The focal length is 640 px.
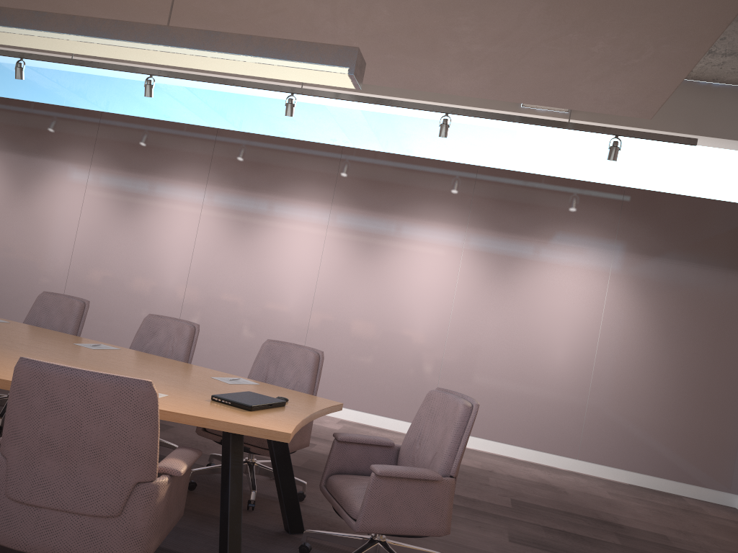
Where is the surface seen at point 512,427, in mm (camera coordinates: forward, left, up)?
(6785, -1526, -1603)

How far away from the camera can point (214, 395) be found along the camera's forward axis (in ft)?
9.76

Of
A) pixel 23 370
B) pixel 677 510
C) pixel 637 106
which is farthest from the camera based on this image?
pixel 677 510

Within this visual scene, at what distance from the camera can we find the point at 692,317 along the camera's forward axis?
6.56 metres

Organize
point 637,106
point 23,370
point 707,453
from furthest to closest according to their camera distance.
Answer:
point 707,453 → point 637,106 → point 23,370

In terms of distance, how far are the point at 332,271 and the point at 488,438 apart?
250cm

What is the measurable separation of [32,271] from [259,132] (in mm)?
3287

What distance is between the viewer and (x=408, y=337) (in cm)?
705

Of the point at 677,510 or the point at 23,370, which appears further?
the point at 677,510

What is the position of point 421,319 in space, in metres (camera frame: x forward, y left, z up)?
(7.04, -0.58, -0.47)

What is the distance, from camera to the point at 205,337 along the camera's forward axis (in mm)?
7464

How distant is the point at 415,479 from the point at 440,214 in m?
4.51

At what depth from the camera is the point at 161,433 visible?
5101mm

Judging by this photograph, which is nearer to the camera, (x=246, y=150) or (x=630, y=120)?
(x=630, y=120)

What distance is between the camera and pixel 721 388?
6.46 m

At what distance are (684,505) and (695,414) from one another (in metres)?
0.94

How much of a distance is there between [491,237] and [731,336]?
2609 millimetres

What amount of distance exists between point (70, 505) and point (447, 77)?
3.83 m

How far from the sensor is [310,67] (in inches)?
123

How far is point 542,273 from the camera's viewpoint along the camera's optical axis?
22.5ft

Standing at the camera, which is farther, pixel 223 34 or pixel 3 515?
pixel 223 34

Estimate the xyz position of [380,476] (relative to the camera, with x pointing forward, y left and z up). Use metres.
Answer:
(2.85, -0.05, -0.89)

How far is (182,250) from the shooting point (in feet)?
24.9
